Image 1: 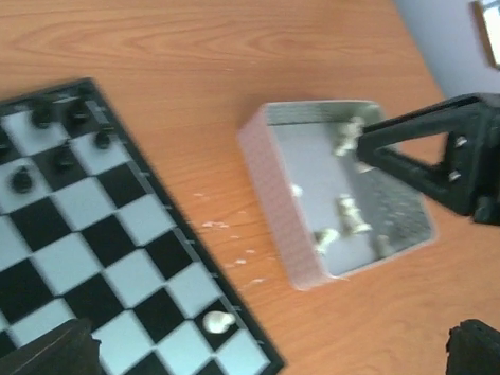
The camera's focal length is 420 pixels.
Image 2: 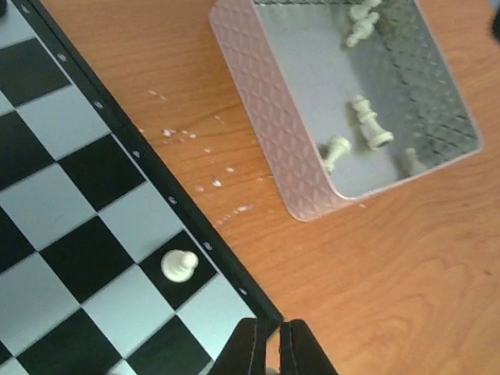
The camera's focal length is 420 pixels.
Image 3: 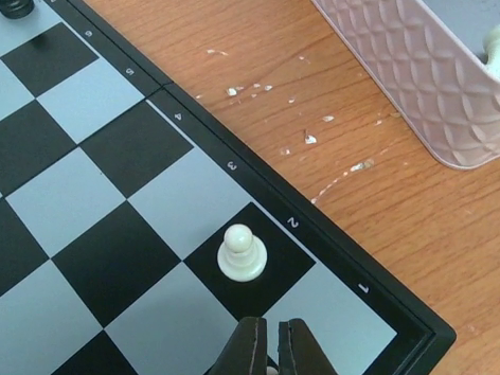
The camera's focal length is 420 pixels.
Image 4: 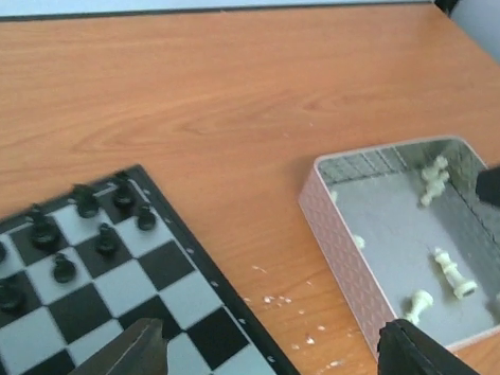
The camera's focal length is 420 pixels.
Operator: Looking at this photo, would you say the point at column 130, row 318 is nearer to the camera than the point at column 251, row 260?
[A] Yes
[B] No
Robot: A
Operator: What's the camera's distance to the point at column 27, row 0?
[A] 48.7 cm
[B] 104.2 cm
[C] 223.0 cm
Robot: A
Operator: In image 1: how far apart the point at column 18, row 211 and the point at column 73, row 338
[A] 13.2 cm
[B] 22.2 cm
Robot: B
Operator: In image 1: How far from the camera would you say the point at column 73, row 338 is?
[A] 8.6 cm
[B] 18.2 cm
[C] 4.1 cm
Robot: A
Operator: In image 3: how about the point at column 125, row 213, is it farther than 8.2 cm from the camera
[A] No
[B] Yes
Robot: B
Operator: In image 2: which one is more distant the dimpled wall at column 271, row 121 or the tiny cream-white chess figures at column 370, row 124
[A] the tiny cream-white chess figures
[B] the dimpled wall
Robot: A
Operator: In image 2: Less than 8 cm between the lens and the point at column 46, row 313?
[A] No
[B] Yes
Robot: A
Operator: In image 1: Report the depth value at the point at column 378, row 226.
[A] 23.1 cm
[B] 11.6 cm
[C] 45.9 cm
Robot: C
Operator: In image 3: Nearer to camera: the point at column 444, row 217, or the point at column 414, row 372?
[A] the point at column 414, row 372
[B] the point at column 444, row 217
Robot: A
